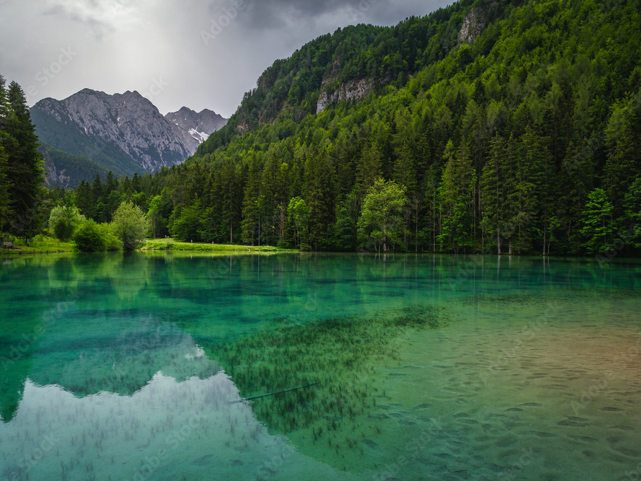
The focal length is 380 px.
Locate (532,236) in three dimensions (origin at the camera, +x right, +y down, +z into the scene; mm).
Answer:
(35831, -597, 64887)

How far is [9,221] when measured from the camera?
48.8 m

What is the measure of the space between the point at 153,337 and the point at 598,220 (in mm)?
67653

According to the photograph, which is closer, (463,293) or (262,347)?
(262,347)

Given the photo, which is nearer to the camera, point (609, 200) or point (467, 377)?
point (467, 377)

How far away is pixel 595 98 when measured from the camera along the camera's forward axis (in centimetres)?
7720

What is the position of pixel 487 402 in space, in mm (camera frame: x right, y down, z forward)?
(2792, 2721, 6425)

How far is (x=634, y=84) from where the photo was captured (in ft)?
248

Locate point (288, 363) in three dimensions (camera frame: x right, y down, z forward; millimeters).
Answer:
(-713, 2769, 8546)

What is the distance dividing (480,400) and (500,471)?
2.17m

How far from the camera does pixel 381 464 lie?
15.1 feet

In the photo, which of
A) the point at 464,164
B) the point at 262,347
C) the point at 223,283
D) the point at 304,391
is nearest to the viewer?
the point at 304,391

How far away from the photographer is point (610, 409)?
619 centimetres

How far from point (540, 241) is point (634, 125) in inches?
899

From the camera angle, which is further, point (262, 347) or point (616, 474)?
point (262, 347)

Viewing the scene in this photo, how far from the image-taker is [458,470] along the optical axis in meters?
4.45

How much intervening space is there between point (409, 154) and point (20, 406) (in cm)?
7914

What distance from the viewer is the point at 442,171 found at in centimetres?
7687

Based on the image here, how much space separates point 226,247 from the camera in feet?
261

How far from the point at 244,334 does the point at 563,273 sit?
31.0m

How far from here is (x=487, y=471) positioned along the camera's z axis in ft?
14.5

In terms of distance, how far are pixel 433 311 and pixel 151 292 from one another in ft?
45.9

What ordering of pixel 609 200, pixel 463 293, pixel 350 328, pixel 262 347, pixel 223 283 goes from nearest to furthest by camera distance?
pixel 262 347
pixel 350 328
pixel 463 293
pixel 223 283
pixel 609 200
